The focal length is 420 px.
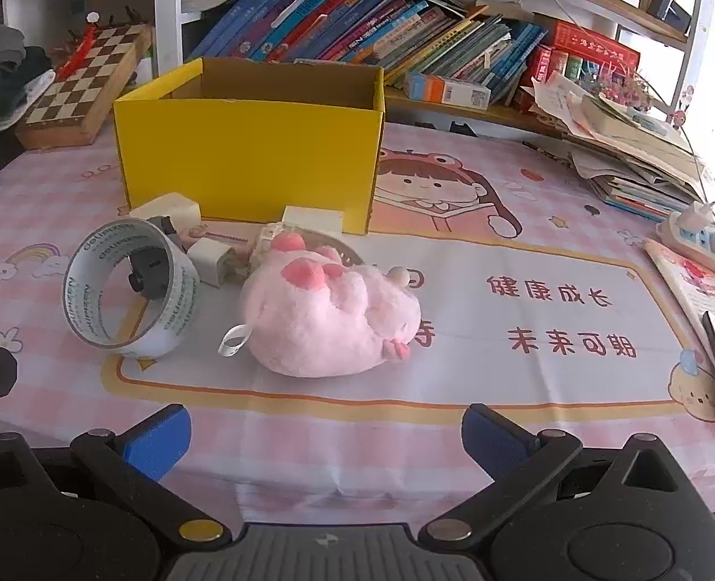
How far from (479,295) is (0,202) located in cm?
54.7

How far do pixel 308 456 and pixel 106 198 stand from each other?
0.354 m

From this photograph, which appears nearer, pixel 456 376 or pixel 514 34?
pixel 456 376

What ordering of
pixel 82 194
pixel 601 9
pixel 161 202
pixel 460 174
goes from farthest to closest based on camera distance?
pixel 601 9
pixel 460 174
pixel 82 194
pixel 161 202

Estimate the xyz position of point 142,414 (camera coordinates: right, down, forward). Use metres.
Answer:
(-0.125, 0.072, 0.215)

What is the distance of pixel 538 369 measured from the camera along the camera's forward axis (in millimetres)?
284

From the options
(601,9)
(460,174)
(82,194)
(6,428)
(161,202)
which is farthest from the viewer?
(601,9)

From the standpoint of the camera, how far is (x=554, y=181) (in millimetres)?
570

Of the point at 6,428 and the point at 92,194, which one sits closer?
the point at 6,428

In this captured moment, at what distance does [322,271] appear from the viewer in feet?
0.671

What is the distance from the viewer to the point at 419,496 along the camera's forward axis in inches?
8.08

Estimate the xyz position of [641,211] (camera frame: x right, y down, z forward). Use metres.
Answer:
(0.439, -0.124, 0.535)

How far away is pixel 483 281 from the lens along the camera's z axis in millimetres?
354

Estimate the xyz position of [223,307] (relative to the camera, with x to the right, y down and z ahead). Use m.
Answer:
(-0.096, 0.012, 0.292)

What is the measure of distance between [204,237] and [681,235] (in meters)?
0.595

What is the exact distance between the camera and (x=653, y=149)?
48.3 centimetres

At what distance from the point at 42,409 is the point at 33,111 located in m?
0.540

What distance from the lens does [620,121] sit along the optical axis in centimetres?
49.0

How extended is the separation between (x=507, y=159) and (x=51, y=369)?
63.0 centimetres

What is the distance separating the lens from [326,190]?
0.351 metres

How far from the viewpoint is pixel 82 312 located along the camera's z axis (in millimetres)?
224

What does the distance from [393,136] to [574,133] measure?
0.862ft

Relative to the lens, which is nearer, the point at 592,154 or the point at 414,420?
the point at 414,420
